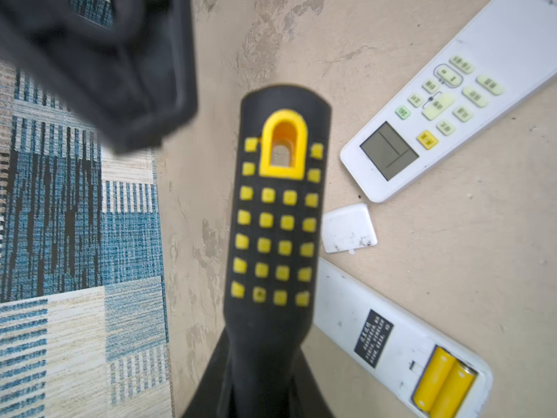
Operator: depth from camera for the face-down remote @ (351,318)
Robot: The range from the camera to the face-down remote @ (351,318) is 19.9cm.
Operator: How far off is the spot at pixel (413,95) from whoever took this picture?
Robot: The range from the camera to the spot at pixel (413,95) is 17.1cm.
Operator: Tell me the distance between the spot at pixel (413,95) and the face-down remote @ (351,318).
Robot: The distance of the spot at pixel (413,95) from the face-down remote @ (351,318) is about 16.3cm.
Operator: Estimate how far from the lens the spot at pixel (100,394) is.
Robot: Along the camera's viewing axis, the spot at pixel (100,394) is 39.5cm out.
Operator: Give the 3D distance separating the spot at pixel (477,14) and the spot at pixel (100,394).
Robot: The estimated distance from the spot at pixel (100,394) to the spot at pixel (477,14) is 65.2cm.
